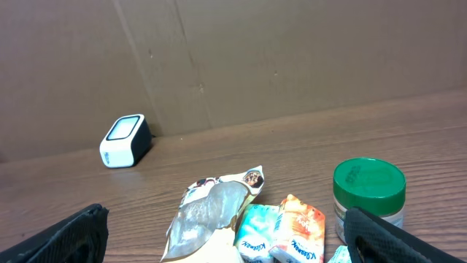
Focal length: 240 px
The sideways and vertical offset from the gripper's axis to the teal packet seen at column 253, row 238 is 2.5 cm to the right and 15.9 cm down.
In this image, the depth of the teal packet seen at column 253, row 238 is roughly 27.7 cm.
